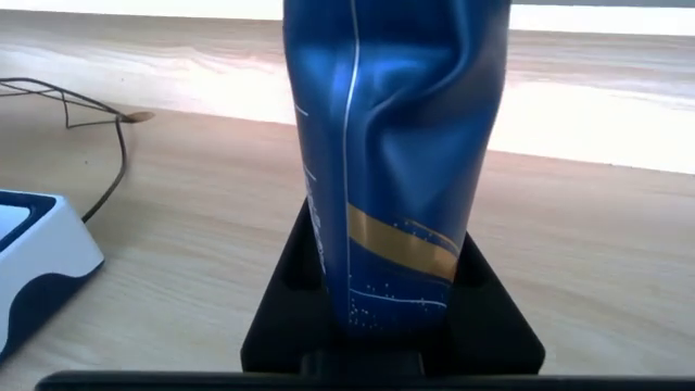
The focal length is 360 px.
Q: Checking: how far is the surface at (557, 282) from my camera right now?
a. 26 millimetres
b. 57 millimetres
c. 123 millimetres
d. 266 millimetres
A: d
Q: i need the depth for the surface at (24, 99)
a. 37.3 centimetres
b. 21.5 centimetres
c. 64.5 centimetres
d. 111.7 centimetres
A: c
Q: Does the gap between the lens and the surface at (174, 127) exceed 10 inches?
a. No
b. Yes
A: b
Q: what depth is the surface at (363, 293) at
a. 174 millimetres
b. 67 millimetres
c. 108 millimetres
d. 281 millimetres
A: b
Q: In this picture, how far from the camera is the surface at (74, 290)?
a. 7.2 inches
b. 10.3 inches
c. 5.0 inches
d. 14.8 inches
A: b
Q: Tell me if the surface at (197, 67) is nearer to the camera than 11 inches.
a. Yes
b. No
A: b
